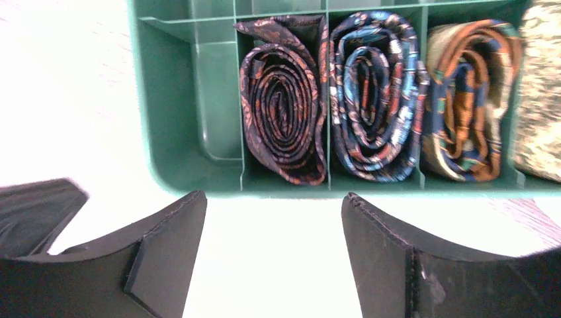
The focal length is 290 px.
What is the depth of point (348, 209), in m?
0.135
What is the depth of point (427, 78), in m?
0.169
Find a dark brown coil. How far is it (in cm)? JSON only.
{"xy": [284, 106], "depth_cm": 20.4}
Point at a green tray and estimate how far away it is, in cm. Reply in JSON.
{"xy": [198, 165], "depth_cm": 25.0}
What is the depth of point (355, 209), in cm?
12.3
